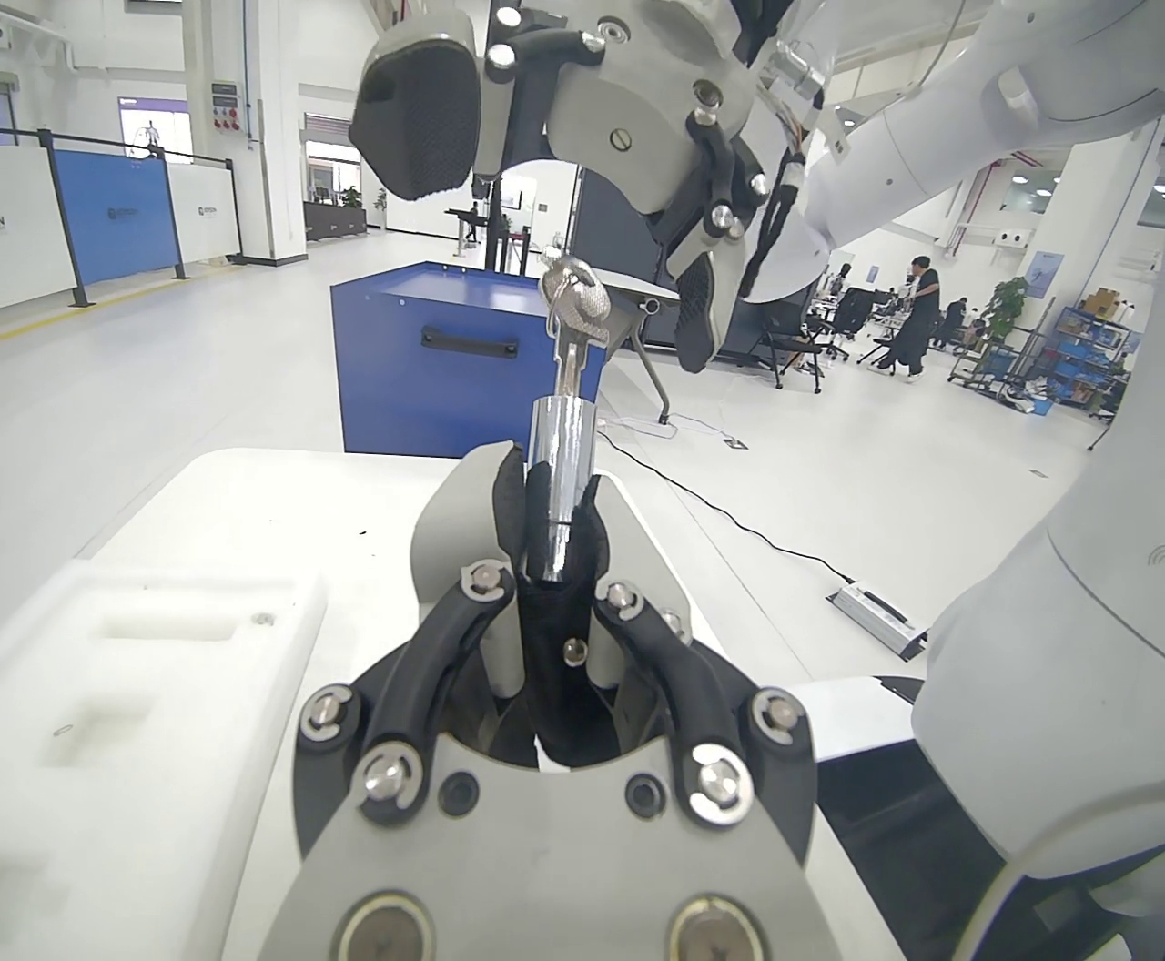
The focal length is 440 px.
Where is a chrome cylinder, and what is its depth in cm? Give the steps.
Location: (564, 421)
Endpoints: (550, 580), (566, 396)
Span in the image = √((566 - 550)² + (580 - 396)²) = 185 px
Actual span ≈ 5.0 cm
Distance from the camera = focal length · actual span / span in the image = 440 · 5.0 / 185 = 11.9 cm
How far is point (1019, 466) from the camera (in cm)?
319.8
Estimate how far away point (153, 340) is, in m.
2.565
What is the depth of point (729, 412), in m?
3.140
